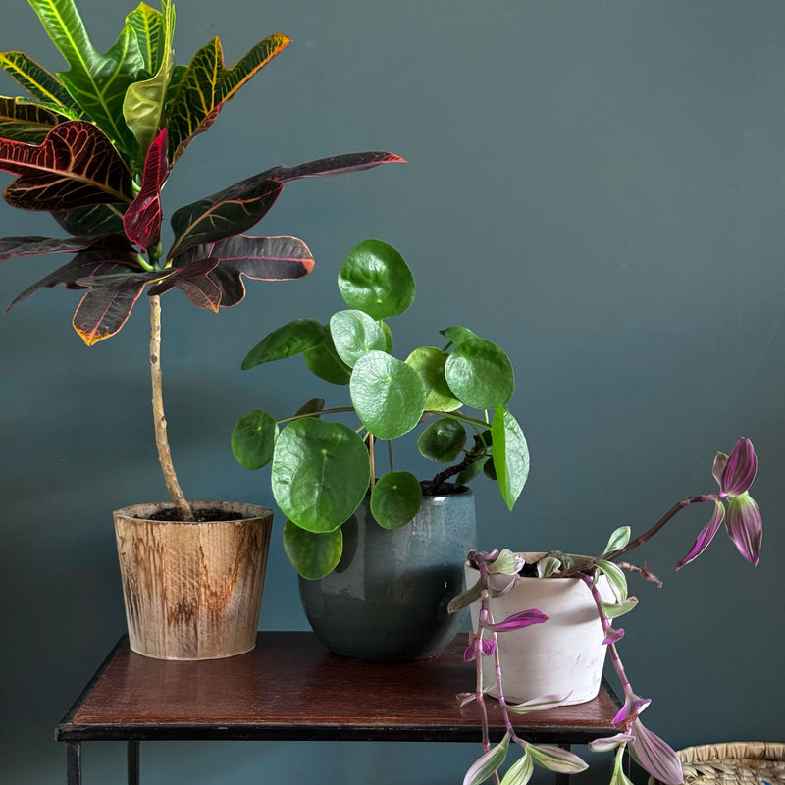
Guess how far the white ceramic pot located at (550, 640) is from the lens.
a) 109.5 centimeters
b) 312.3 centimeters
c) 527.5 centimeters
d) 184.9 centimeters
a
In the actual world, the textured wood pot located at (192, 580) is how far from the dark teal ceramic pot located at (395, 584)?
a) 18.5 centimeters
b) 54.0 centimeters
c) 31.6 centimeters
a
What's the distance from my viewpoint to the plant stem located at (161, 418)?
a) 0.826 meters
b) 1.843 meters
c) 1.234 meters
c
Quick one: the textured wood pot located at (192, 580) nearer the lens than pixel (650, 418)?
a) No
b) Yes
b
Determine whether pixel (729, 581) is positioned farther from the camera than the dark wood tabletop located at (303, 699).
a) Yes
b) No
a
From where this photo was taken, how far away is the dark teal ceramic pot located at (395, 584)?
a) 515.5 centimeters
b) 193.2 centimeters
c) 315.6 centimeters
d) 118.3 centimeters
d
